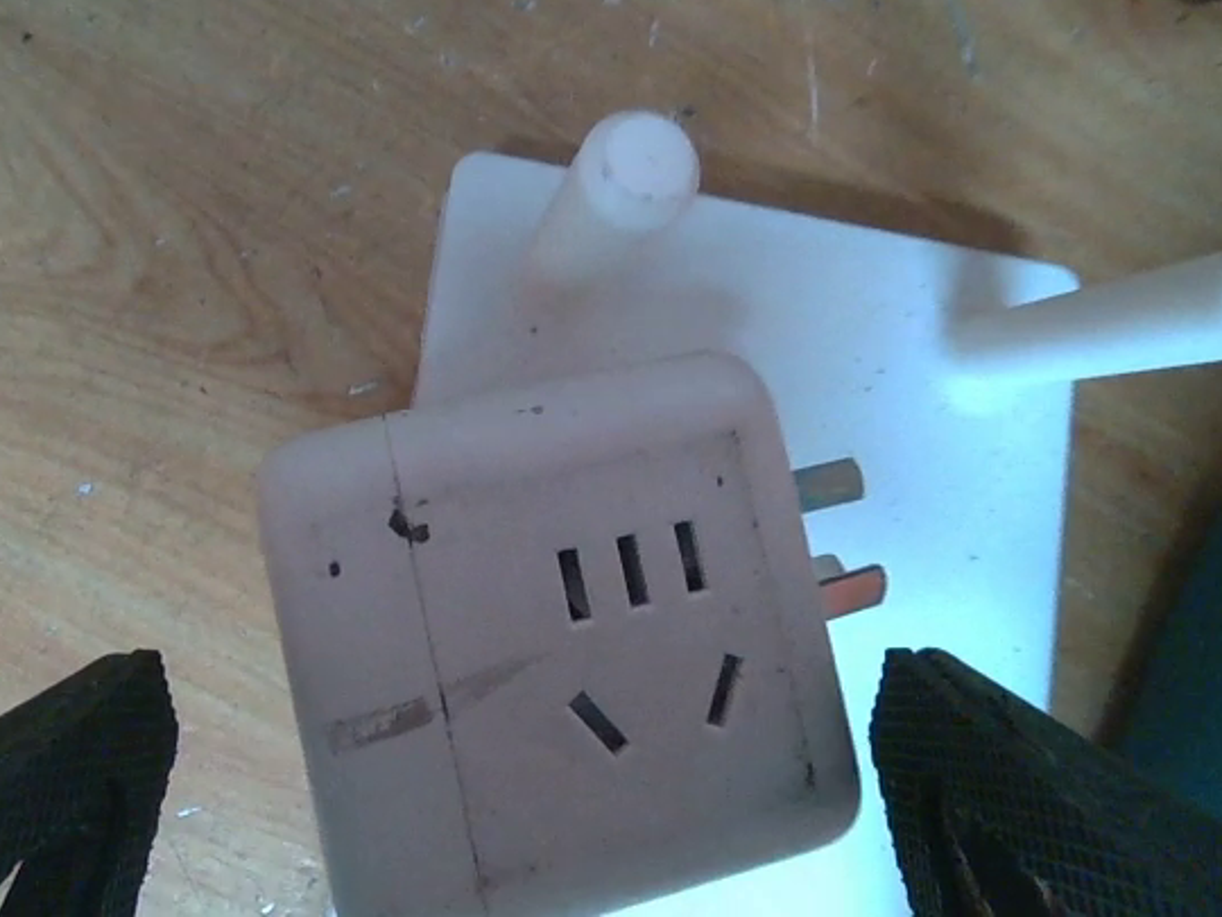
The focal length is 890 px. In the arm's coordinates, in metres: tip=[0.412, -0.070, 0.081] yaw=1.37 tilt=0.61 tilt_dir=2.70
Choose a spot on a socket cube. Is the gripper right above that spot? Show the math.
Socket cube: pixel (546, 623)
Where the gripper would land: (522, 694)
Error right in the picture ≈ 0.001 m
Error up in the picture ≈ 0.008 m
Picture right, in the arm's axes = (cos(yaw), sin(yaw)) = (cos(1.37), sin(1.37)) = (0.199, 0.980)
Picture up, in the arm's axes = (-sin(yaw), cos(yaw)) = (-0.980, 0.199)
Move = error right * picture right + error up * picture up = 0.001 * (0.199, 0.980) + 0.008 * (-0.980, 0.199) = (-0.008, 0.003) m
Goal = tip + move = (0.412, -0.070) + (-0.008, 0.003) = (0.404, -0.067) m
Length of the move = sqrt((-0.008)^2 + 0.003^2) = 0.009 m
Lined up (within 0.02 m)? 0.009 < 0.02, so yes
